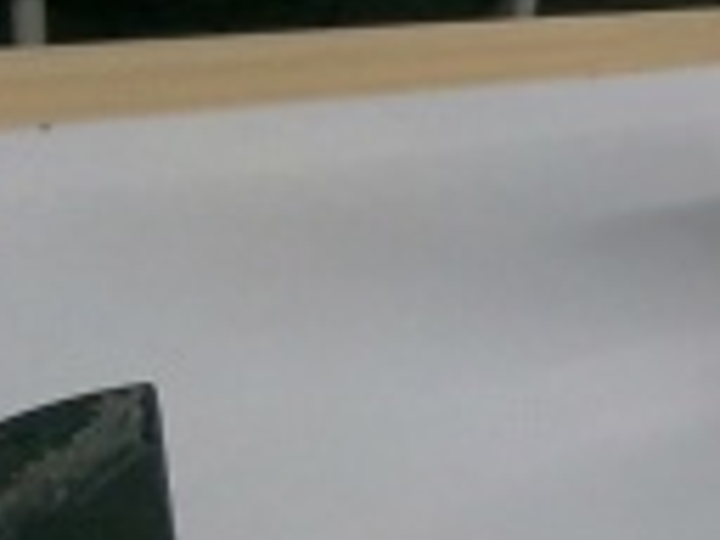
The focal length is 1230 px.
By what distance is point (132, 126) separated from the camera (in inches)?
15.66

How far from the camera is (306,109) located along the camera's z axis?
419mm

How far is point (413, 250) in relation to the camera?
0.356m

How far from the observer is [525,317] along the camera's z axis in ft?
1.090

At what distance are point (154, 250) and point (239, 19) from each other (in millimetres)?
1791

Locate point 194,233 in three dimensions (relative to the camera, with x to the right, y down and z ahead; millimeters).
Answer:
(-42, -9, 353)

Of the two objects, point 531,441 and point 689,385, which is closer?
point 531,441

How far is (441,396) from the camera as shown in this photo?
0.303 metres

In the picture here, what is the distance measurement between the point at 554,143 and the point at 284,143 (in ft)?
0.297

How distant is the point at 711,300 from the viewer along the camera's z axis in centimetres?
34.7

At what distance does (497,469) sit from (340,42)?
0.275 meters

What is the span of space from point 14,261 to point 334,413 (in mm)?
95

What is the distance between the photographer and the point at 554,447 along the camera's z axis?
0.289m

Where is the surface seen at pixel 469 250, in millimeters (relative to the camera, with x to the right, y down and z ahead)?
(32, -6, 358)

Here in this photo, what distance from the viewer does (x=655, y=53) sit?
22.36 inches

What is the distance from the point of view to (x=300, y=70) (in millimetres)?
495

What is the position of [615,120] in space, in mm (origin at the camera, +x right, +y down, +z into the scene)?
(92, -54, 440)

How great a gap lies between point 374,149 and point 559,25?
19.9 cm

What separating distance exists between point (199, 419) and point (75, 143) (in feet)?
0.417

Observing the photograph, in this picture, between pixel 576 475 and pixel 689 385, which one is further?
pixel 689 385
